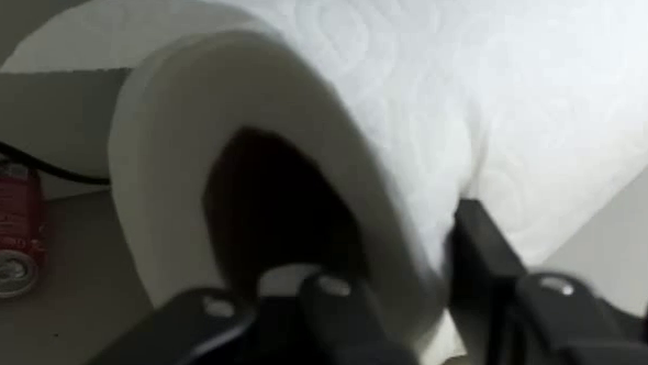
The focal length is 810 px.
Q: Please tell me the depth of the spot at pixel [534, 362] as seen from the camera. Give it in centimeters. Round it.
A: From where the picture was taken, the spot at pixel [534, 362] is about 12 cm away.
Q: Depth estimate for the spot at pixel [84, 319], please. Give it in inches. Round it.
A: The spot at pixel [84, 319] sits 25 in from the camera.
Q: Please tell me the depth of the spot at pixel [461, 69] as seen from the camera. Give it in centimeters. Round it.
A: The distance from the camera to the spot at pixel [461, 69] is 17 cm.
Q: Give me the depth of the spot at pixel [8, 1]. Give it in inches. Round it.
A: Looking through the camera, the spot at pixel [8, 1] is about 24 in away.
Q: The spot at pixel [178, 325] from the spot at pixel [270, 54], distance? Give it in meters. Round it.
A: The estimated distance from the spot at pixel [270, 54] to the spot at pixel [178, 325] is 0.06 m.
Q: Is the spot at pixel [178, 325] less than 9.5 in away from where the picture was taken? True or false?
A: True
